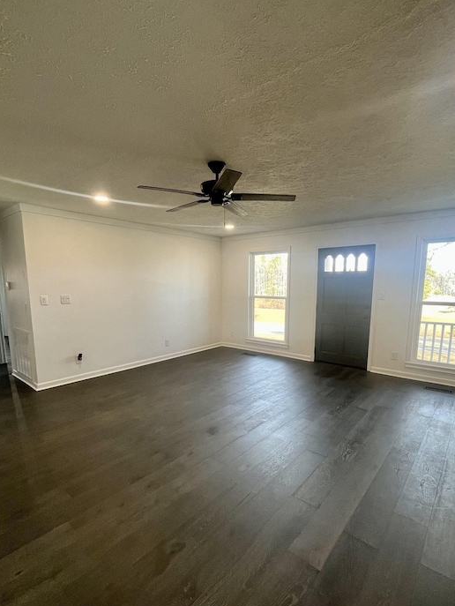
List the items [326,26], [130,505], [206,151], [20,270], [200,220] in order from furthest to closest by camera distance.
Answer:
[200,220] → [20,270] → [206,151] → [130,505] → [326,26]

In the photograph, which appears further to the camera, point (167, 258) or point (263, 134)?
point (167, 258)

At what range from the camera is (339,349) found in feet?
16.9

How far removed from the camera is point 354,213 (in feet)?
14.8

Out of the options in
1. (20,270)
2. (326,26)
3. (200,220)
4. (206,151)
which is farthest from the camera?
(200,220)

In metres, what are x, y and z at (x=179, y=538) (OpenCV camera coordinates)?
(-0.28, 1.38, 1.59)

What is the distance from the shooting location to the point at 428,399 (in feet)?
11.8

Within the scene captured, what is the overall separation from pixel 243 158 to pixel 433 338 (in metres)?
3.94

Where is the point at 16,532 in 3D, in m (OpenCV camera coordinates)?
(-1.25, 1.37, 1.66)

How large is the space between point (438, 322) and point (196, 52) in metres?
4.62

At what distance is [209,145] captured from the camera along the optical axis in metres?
2.34

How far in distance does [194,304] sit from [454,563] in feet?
17.5

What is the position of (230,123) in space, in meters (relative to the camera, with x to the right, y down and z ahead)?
(0.03, -1.14, 2.03)

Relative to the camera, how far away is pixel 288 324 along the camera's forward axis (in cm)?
578

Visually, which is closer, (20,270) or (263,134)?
(263,134)

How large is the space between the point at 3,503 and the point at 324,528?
211 cm

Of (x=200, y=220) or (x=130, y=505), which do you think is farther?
(x=200, y=220)

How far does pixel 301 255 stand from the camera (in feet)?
18.4

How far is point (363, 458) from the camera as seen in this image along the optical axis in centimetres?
233

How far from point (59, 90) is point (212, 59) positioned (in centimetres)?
86

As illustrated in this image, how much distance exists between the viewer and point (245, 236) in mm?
6301

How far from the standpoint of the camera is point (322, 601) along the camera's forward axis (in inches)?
48.2

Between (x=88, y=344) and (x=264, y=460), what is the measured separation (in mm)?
3389
